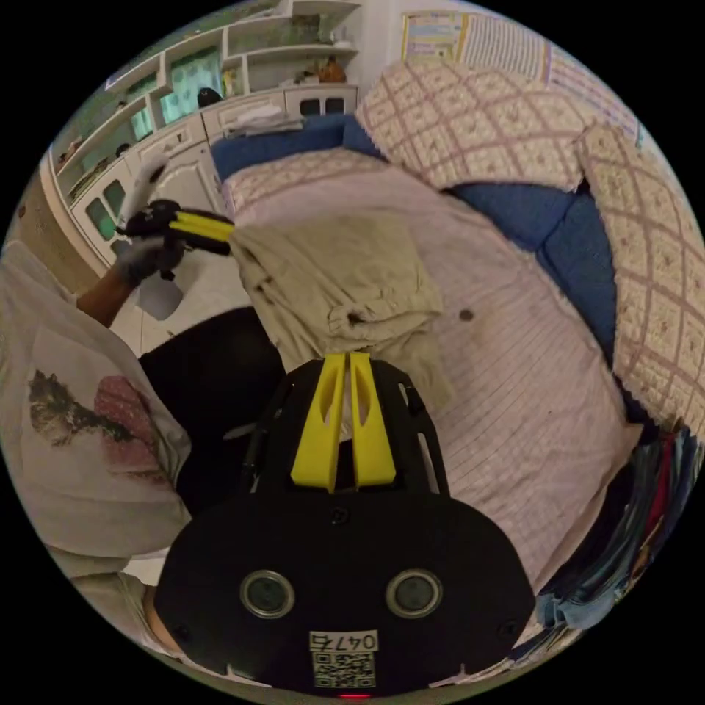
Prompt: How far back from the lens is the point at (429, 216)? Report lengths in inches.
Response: It's roughly 18.3 in from the lens.

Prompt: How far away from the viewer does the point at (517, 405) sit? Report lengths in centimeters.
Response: Looks like 28.2 cm.

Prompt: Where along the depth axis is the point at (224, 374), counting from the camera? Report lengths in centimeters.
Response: Depth: 27.1 cm.

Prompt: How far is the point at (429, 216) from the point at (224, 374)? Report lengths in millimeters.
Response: I get 604 mm.

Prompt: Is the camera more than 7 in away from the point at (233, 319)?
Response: yes

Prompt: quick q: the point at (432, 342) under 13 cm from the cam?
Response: no

